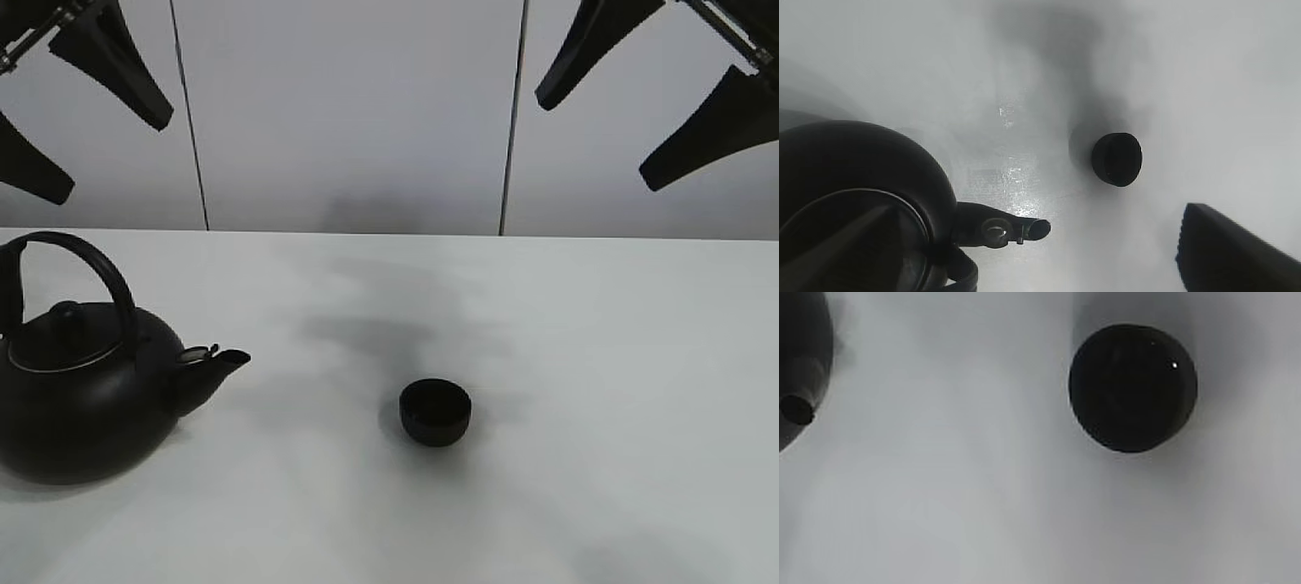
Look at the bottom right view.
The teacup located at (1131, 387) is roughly 0.045 m across.
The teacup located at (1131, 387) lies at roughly 0.343 m from the camera.
